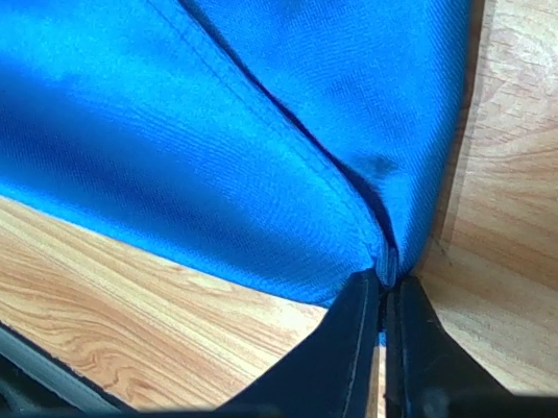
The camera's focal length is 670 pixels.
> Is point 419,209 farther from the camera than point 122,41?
No.
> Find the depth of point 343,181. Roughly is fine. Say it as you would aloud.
One hundred forty-two millimetres.
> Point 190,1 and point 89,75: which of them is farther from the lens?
Point 89,75.
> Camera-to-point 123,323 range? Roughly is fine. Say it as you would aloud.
Two hundred thirty-seven millimetres.
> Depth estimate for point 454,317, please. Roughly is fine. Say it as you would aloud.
One hundred forty-five millimetres.
